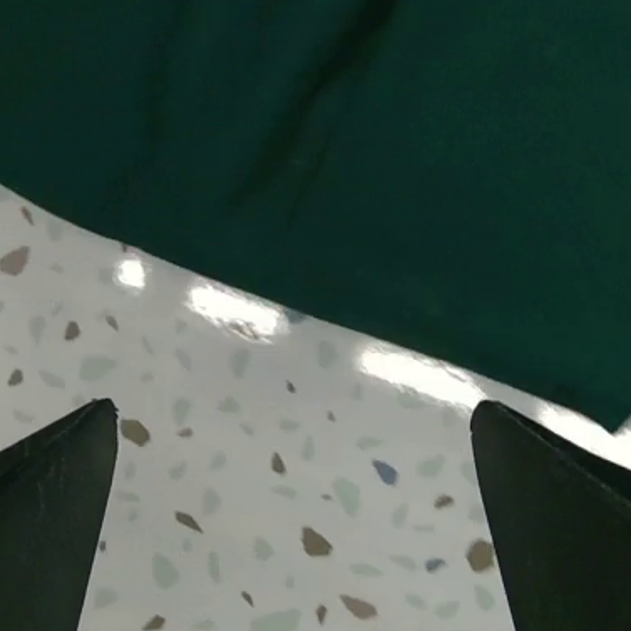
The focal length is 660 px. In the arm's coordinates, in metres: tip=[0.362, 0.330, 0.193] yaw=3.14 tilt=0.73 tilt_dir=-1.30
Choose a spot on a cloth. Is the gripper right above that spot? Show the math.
Cloth: at (492, 149)
Going straight down, the gripper lands at: (382, 313)
Gap right in the picture ≈ 0.047 m
Gap up in the picture ≈ 0.072 m
Picture right, in the arm's axes = (cos(yaw), sin(yaw)) = (cos(3.14), sin(3.14)) = (-1.000, 0.002)
Picture up, in the arm's axes = (-sin(yaw), cos(yaw)) = (-0.002, -1.000)
Move = gap right · picture right + gap up · picture up = 0.047 · (-1.000, 0.002) + 0.072 · (-0.002, -1.000) = (-0.047, -0.072) m
New position = tip + move = (0.362, 0.330) + (-0.047, -0.072) = (0.315, 0.258) m
Distance to move = √((-0.047)² + (-0.072)²) = 0.086 m
Lined up (within 0.02 m)? 0.086 ≥ 0.02, so no
